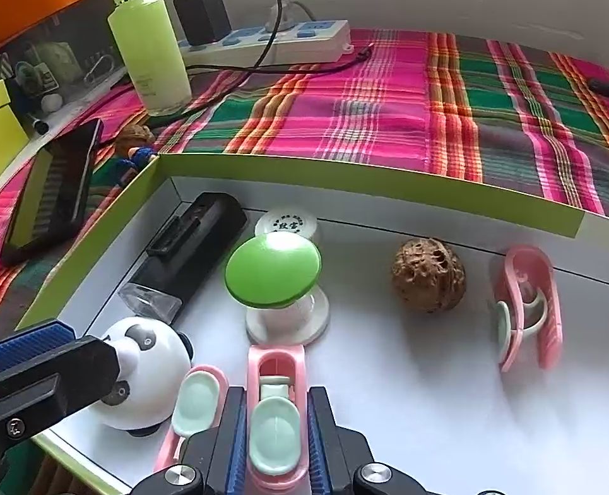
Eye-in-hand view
Find the distance between the surface at x=358, y=337 and the camera. Use a full sentence.
From the viewpoint of this photo, the surface at x=358, y=337 is 14.2 centimeters away.
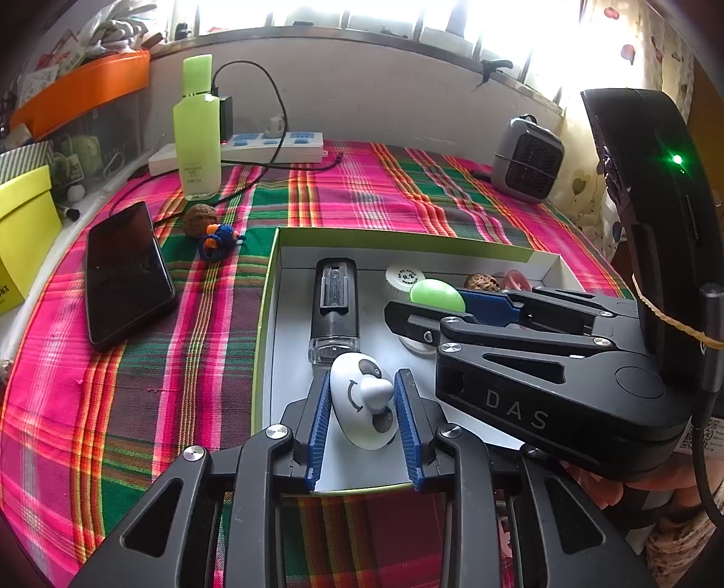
Find the distance between the surface at x=378, y=502 and the camera. Use a full sentence.
From the viewpoint of this photo, the surface at x=378, y=502 is 10.6 centimeters away.
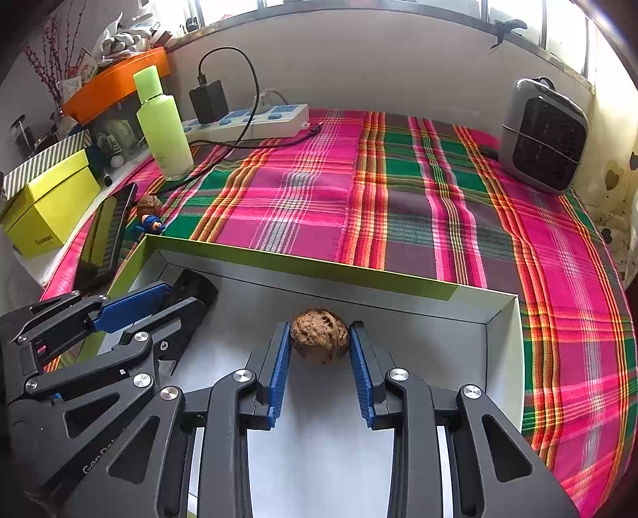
Find the distance between the surface at x=320, y=221 and the camera. Use a full sentence.
From the viewpoint of this photo, the surface at x=320, y=221 is 18.7 centimeters away.
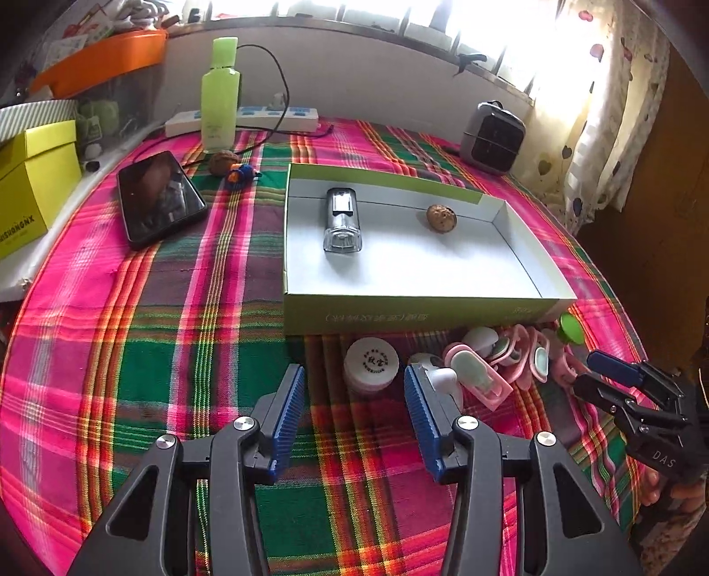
Find the distance between the surface at x=371, y=147 and the camera. Use a full sentence.
From the viewpoint of this photo, the surface at x=371, y=147 is 36.6 centimeters away.
